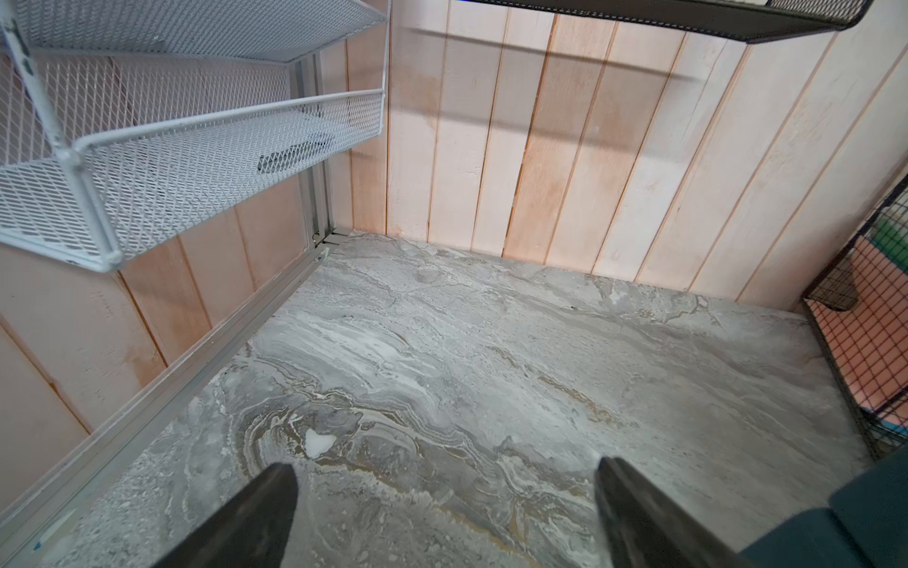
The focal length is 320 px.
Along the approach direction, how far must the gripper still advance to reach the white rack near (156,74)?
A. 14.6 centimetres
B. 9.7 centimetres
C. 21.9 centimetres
C
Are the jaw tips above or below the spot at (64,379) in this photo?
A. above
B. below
B
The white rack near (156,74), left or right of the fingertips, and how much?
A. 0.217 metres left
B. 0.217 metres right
A
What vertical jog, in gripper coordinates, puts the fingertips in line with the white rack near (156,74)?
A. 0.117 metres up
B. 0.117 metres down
A
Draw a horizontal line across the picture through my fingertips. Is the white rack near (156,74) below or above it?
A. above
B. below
A
